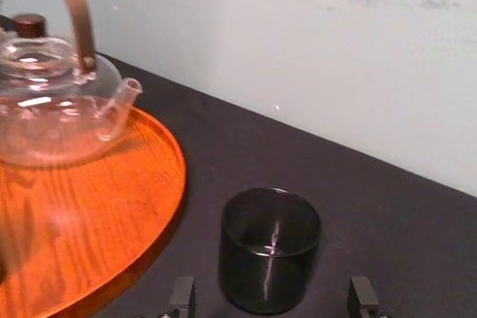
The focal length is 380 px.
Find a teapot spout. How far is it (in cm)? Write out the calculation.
Location: (113, 114)
Edge pixels: (106, 103), (128, 114)
Size in pixels = sqrt((128 - 106)^2 + (114 - 103)^2) = 25 px
Real size ≈ 2.2 cm
Depth = focal length * real size / size in pixels = 380 * 2.2 / 25 = 33.4 cm
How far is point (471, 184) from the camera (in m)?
0.403
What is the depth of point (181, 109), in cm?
49.3
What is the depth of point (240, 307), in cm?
25.4
